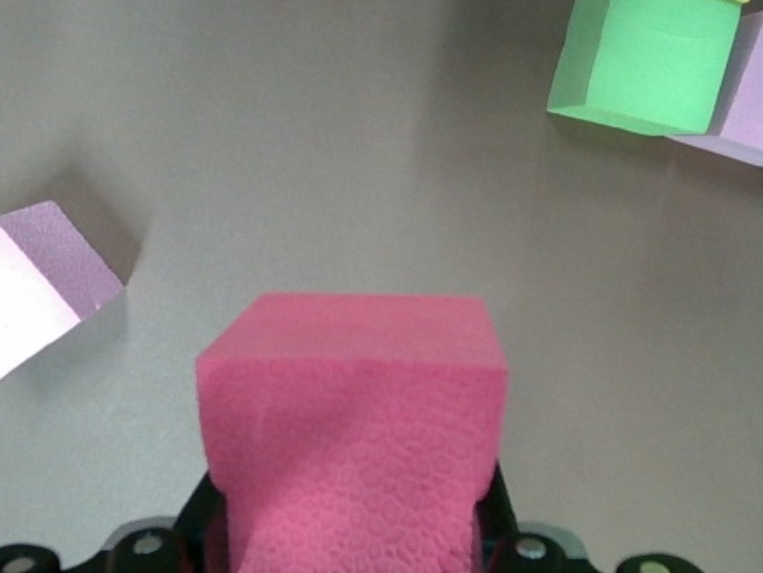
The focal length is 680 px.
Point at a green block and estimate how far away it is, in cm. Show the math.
Position in the image: (647, 46)
Edge pixels: (566, 37), (721, 77)
Size in the image = sqrt((721 - 566)^2 + (77 - 37)^2) = 160 px
Actual size ≈ 7.7 cm
Distance = focal length * actual size / size in the image = 680 * 7.7 / 160 = 32.7 cm
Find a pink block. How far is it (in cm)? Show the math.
Position in the image: (352, 406)
Edge pixels: (210, 466), (490, 475)
Size in the image = sqrt((490 - 210)^2 + (475 - 466)^2) = 280 px
Actual size ≈ 5.5 cm
Distance = focal length * actual size / size in the image = 680 * 5.5 / 280 = 13.4 cm
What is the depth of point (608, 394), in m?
0.397
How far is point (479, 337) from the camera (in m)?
0.146
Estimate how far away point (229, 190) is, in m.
0.360
